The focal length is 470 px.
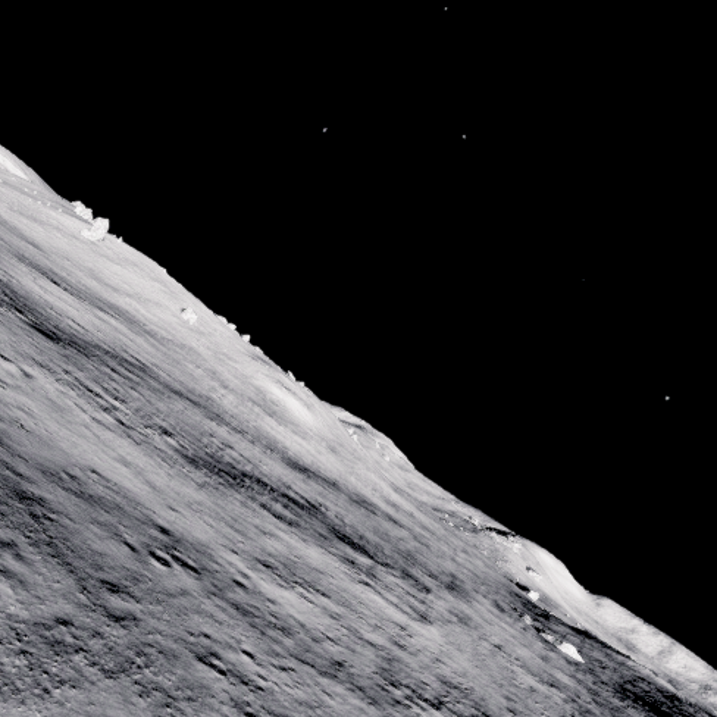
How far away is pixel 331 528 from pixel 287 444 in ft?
89.7

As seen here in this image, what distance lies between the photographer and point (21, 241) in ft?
187

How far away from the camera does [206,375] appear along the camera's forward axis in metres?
62.3

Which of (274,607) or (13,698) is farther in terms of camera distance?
(274,607)

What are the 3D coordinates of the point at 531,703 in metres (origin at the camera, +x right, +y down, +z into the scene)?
(9.77, 19.48, 29.02)

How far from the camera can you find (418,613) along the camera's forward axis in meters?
29.6

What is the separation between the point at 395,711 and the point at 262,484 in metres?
18.0

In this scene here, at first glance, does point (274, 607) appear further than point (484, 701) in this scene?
No

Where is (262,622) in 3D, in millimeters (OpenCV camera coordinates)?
(-2972, 7976, 15076)

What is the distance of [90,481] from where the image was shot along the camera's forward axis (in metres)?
15.4

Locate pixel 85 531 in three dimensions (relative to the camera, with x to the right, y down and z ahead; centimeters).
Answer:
(-722, 451, 1270)

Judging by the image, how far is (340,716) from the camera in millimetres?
13485

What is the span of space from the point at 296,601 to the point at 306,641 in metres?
2.40

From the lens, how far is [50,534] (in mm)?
11541

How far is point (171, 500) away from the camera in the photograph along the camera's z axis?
61.2 feet

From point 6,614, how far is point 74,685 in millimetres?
1752

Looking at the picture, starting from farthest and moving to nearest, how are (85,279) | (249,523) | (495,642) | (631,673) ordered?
1. (631,673)
2. (85,279)
3. (495,642)
4. (249,523)

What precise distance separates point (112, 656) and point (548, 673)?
43.3m

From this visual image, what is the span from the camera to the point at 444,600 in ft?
130

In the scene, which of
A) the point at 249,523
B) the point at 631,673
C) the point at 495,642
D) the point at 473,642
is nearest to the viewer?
the point at 249,523

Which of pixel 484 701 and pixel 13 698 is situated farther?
pixel 484 701

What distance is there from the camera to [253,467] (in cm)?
3487

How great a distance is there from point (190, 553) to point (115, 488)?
3.37 m
